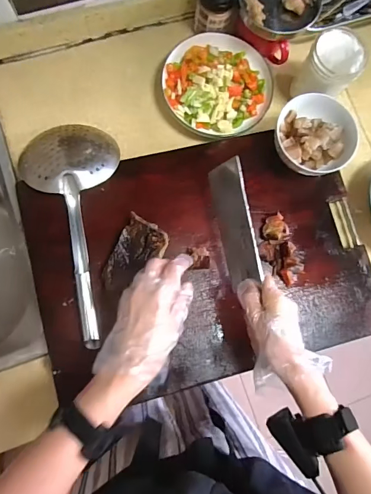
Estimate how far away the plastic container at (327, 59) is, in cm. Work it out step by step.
Opposite edges: (290, 96), (361, 42)
Actual span ≈ 14.0 cm
Span in pixels = sqrt((361 - 290)^2 + (96 - 42)^2) = 89 px
Focal length ≈ 380 px
Distance from the camera = focal length * actual span / span in pixels = 380 * 14.0 / 89 = 59.8 cm
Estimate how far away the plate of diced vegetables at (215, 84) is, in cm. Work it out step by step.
Opposite edges: (161, 85), (273, 85)
Actual span ≈ 18.1 cm
Span in pixels = 273 - 161 = 112 px
Distance from the camera = focal length * actual span / span in pixels = 380 * 18.1 / 112 = 61.4 cm
